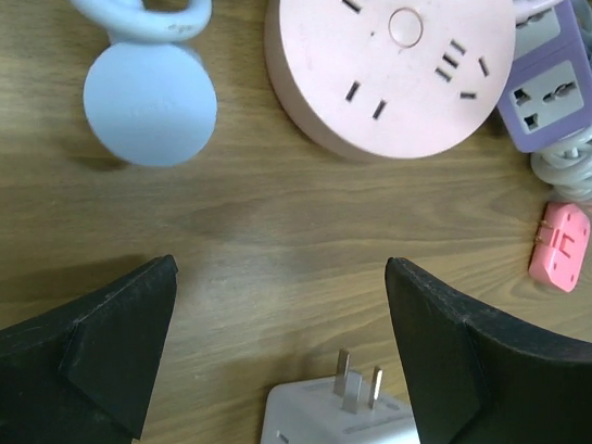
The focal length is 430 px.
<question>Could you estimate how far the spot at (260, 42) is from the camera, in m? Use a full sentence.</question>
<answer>The spot at (260, 42) is at a depth of 0.172 metres.</answer>
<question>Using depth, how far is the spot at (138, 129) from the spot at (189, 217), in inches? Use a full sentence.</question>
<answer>The direct distance between the spot at (138, 129) and the spot at (189, 217) works out to 2.0 inches.</answer>
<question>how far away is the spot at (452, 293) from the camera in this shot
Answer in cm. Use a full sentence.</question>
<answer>The distance between the lens and the spot at (452, 293) is 10.6 centimetres.</answer>
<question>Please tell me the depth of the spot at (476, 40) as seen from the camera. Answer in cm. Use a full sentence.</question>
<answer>Seen from the camera, the spot at (476, 40) lies at a depth of 16.8 centimetres.</answer>
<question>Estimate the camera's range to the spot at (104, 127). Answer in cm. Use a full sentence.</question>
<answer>From the lens, the spot at (104, 127) is about 11.7 centimetres away.</answer>
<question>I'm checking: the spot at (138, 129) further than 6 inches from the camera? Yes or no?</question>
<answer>No.</answer>
